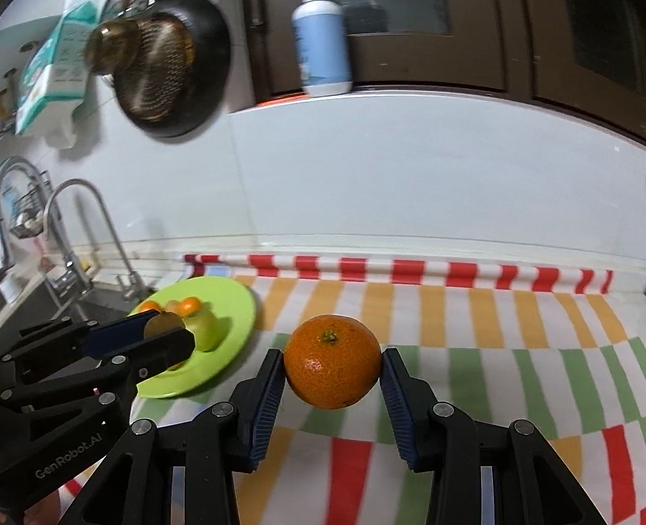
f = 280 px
point (463, 51) depth estimate	27.0 cm
point (522, 187) distance from lens	28.9 cm
extra depth of point (433, 317) over point (537, 406)	13.0 cm
depth at point (269, 68)	34.8 cm
farther item, point (314, 390) vs point (172, 216)	Point (172, 216)
